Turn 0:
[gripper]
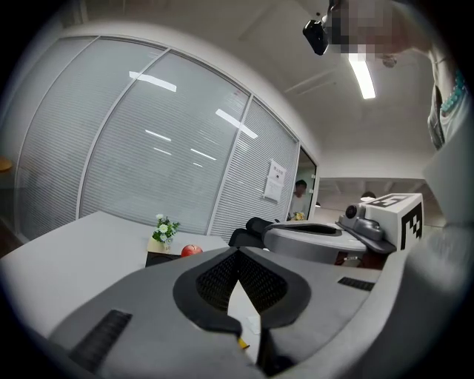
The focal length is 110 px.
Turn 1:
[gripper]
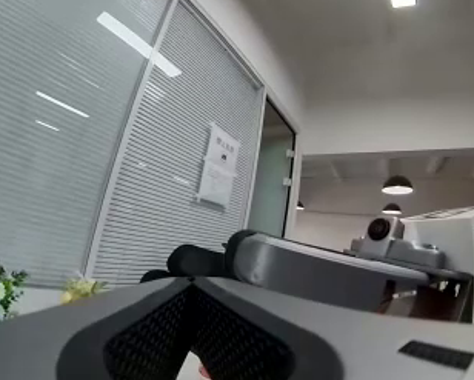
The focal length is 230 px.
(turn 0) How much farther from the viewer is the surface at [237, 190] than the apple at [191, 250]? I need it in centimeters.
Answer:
77.4
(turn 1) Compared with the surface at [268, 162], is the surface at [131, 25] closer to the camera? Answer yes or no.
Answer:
yes
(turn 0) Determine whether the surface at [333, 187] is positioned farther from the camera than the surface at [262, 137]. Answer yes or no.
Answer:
yes
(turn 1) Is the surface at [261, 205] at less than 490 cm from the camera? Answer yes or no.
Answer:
yes
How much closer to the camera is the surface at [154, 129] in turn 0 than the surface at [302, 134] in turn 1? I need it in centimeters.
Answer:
207.8
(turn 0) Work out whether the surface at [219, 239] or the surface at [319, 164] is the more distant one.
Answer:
surface at [319, 164]
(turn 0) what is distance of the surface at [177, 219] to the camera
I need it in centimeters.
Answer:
82.9
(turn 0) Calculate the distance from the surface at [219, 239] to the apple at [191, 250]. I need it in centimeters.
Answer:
61.1
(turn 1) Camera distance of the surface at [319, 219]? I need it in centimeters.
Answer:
531.6
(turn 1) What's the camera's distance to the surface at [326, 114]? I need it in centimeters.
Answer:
268.1
